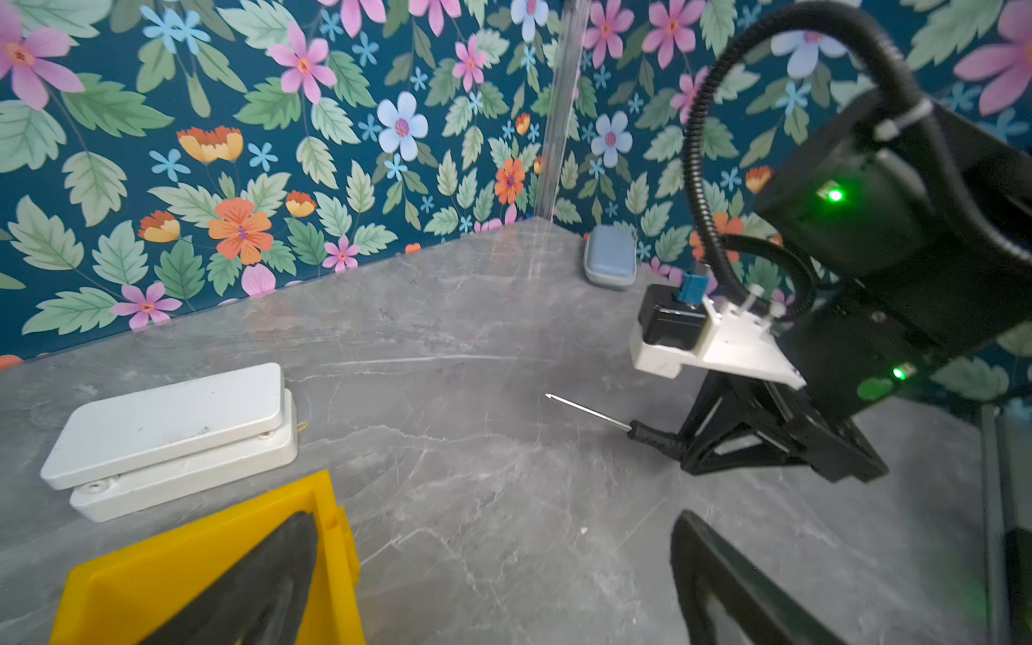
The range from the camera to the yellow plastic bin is 19 centimeters.
